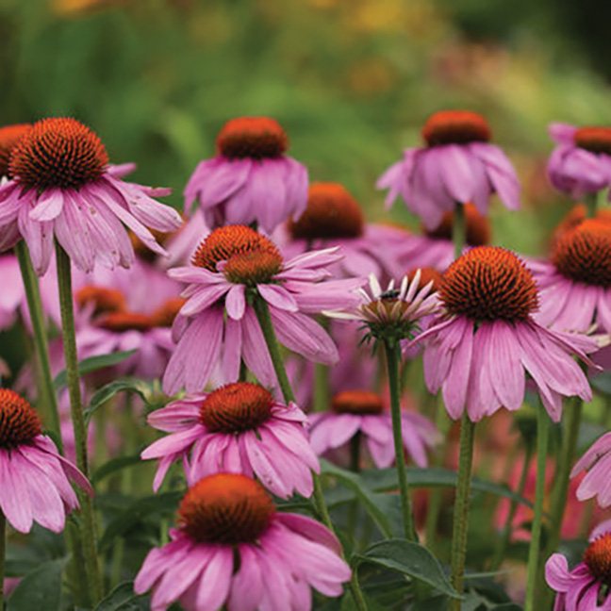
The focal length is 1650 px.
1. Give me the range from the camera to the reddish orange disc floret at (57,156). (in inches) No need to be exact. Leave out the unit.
24
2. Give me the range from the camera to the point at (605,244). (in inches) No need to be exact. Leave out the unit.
28
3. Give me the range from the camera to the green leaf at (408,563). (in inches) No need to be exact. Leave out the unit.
23
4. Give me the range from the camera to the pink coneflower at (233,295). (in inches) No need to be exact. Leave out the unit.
23
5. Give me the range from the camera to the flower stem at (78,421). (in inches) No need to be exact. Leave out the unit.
24
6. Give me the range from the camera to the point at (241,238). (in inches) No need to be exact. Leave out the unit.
24
